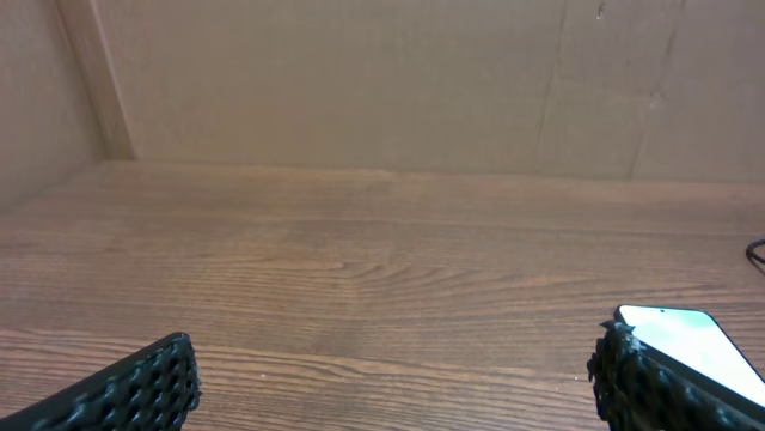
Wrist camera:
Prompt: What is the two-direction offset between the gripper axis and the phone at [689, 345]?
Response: The gripper should go 236 mm right and 148 mm down.

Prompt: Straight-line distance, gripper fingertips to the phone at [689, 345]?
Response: That's about 317 mm.

